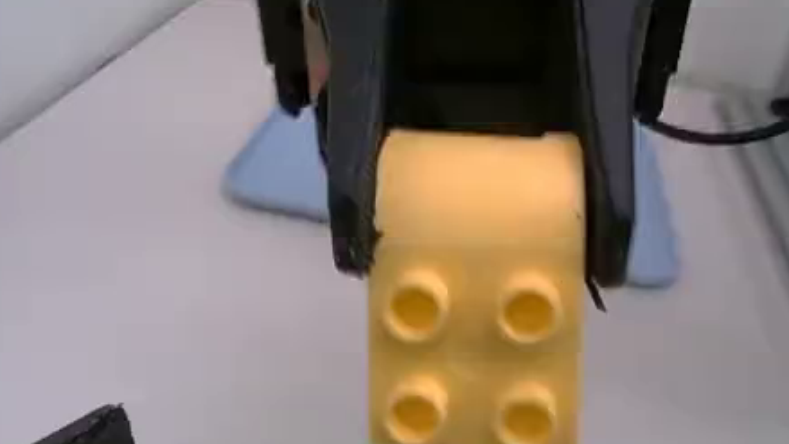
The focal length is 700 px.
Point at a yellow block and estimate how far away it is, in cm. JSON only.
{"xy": [478, 290], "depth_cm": 10.0}
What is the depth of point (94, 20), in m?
0.711
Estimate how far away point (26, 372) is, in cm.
40.1
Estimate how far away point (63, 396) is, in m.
0.393
